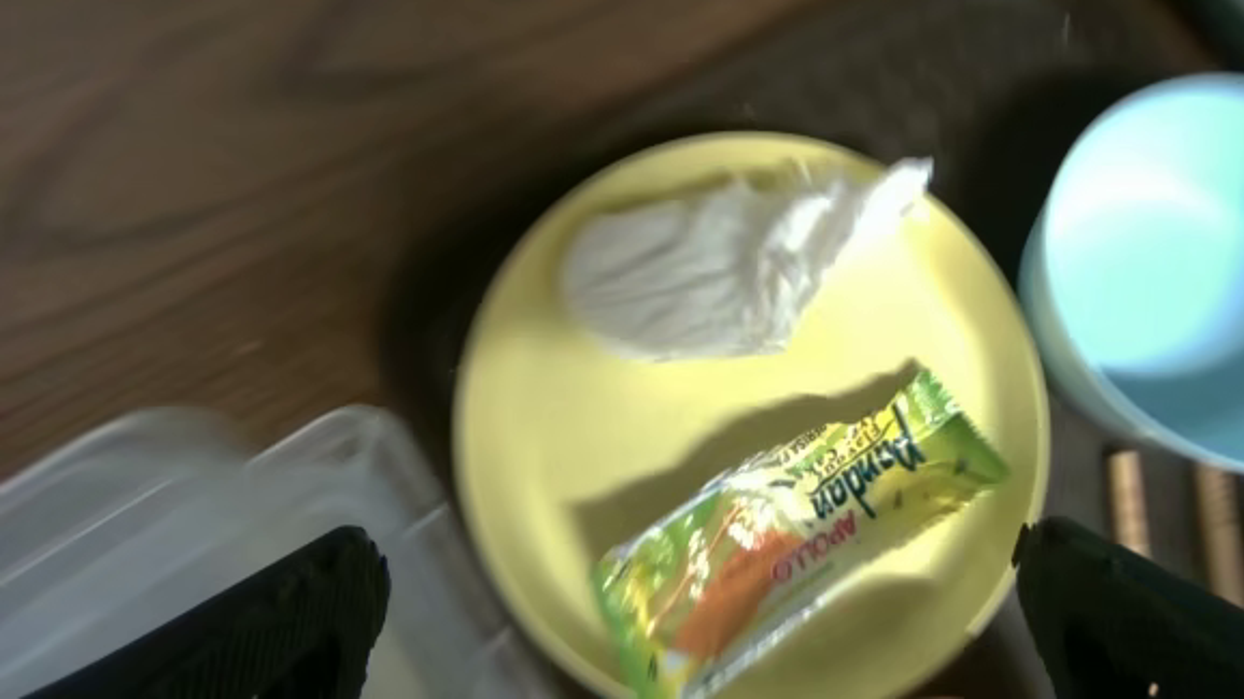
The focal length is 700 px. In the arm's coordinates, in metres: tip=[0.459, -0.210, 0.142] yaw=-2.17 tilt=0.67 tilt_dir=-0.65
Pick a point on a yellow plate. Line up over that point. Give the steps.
Yellow plate: at (595, 433)
Where the gripper would land: (674, 506)
Offset right in the image ≈ -0.026 m
Offset up in the image ≈ 0.022 m
Image right, in the arm's axes = (cos(yaw), sin(yaw)) = (cos(-2.17), sin(-2.17)) = (-0.564, -0.826)
Image up, in the arm's axes = (-sin(yaw), cos(yaw)) = (0.826, -0.564)
Move = offset right × image right + offset up × image up = -0.026 × (-0.564, -0.826) + 0.022 × (0.826, -0.564) = (0.033, 0.009) m
New position = tip + move = (0.459, -0.210) + (0.033, 0.009) = (0.492, -0.201) m
Distance to move = √(0.033² + 0.009²) = 0.034 m
Lined up already (within 0.02 m)? 0.034 ≥ 0.02, so no
